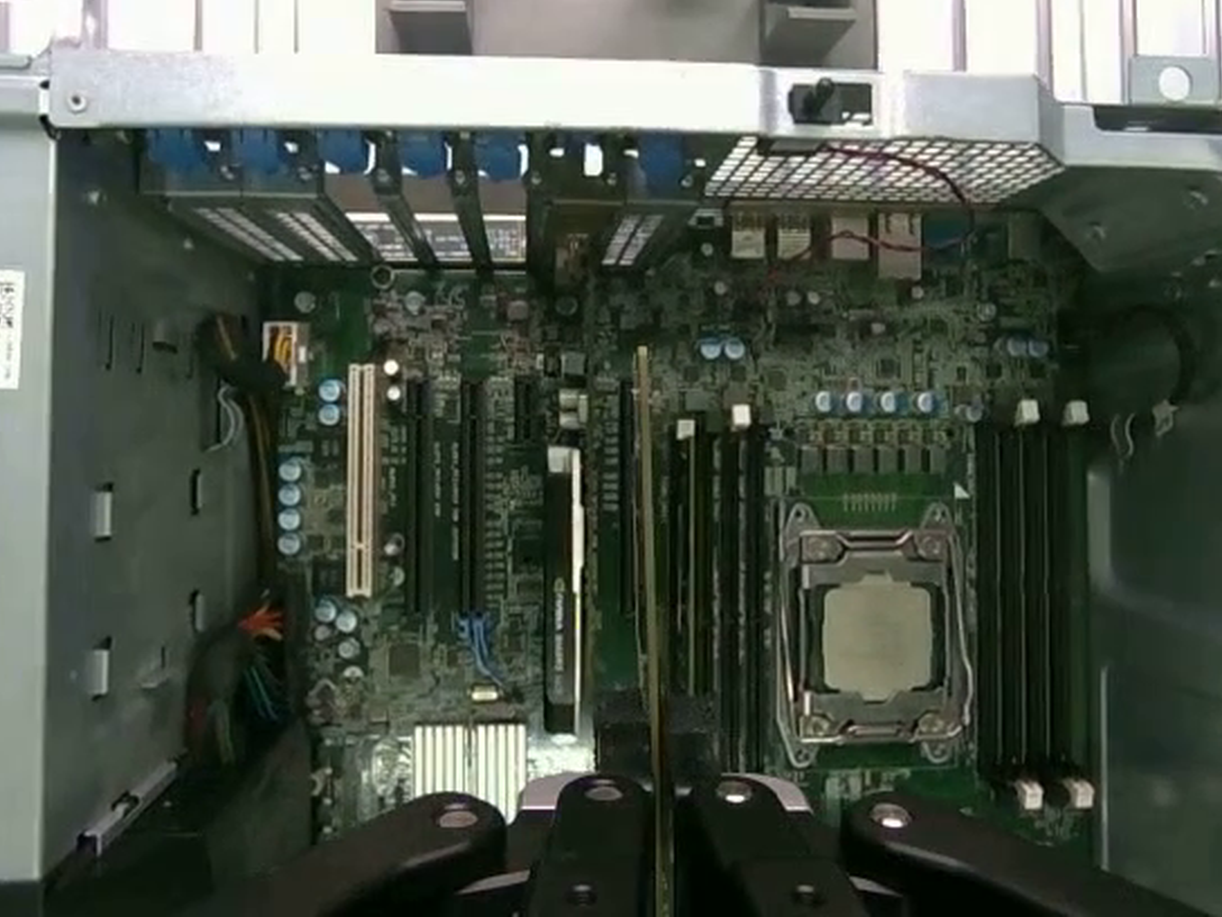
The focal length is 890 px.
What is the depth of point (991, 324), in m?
0.36
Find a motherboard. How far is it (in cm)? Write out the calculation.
Position in the image: (859, 592)
Edge pixels: (280, 547), (1081, 528)
Apparent span = √((1081 − 280)² + (547 − 528)²) = 801 px
Real span ≈ 31.6 cm
Depth = focal length × real span ÷ apparent span = 890 × 31.6 ÷ 801 = 35.1 cm
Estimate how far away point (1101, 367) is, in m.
0.35
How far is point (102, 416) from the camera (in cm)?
21.8
